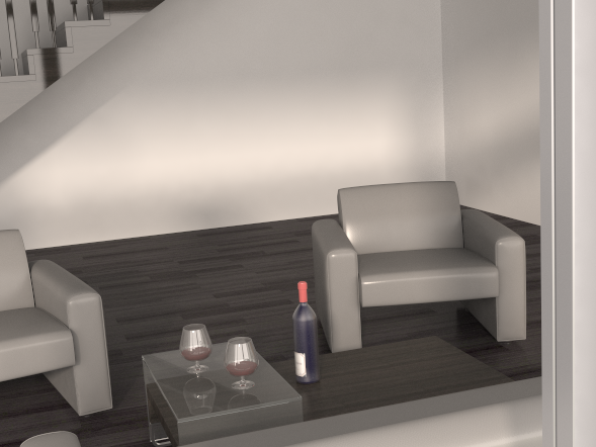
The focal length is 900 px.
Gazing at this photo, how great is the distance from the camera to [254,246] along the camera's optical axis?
23.0 feet

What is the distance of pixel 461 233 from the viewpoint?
476cm

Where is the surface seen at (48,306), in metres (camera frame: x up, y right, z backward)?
(-0.36, -1.08, -3.86)

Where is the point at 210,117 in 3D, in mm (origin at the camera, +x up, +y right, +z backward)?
(912, -751, -7751)

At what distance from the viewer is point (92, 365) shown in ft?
11.9

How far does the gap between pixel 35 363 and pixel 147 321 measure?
1.64 m

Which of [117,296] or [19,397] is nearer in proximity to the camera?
[19,397]

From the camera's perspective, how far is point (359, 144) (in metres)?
8.23

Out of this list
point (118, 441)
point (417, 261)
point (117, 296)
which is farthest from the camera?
point (117, 296)

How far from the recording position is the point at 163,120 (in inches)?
300

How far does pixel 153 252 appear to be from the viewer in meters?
7.00

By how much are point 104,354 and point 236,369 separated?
0.96 m

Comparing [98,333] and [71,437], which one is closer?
[71,437]

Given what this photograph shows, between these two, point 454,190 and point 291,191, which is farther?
point 291,191

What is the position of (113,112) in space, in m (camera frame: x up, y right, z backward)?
(0.92, -1.53, -7.48)

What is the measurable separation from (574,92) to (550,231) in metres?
0.19

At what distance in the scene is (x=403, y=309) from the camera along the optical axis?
5.00m

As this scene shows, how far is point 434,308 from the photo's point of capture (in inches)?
196

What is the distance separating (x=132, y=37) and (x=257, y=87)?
1150 millimetres

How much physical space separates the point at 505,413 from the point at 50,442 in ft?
3.54

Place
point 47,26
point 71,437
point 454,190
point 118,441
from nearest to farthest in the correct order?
point 71,437 < point 118,441 < point 454,190 < point 47,26

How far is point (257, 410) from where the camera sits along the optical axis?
2.79 metres

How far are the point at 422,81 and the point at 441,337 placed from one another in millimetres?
4326
